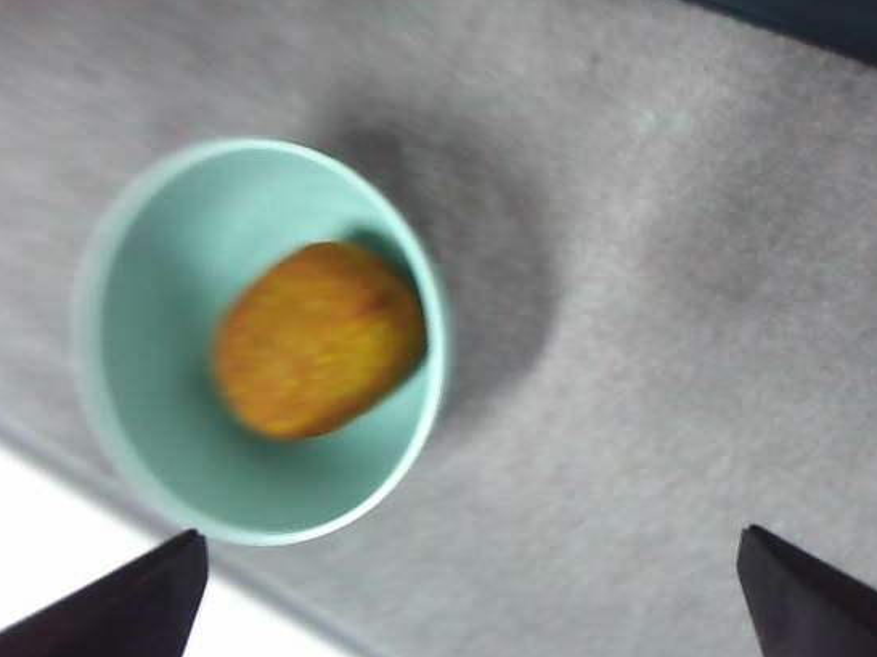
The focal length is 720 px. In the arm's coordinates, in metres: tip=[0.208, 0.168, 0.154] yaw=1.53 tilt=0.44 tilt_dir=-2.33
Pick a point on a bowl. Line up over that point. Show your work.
Bowl: pixel (140, 315)
Where the gripper would land: (599, 436)
Gap right in the image ≈ -0.148 m
Gap up in the image ≈ 0.037 m
Image right, in the arm's axes = (cos(yaw), sin(yaw)) = (cos(1.53), sin(1.53)) = (0.041, 0.999)
Image up, in the arm's axes = (-sin(yaw), cos(yaw)) = (-0.999, 0.041)
Move = gap right · image right + gap up · image up = -0.148 · (0.041, 0.999) + 0.037 · (-0.999, 0.041) = (-0.043, -0.146) m
New position = tip + move = (0.208, 0.168) + (-0.043, -0.146) = (0.165, 0.022) m
Length of the move = √((-0.043)² + (-0.146)²) = 0.152 m
Already lined up (within 0.02 m)? 0.152 ≥ 0.02, so no
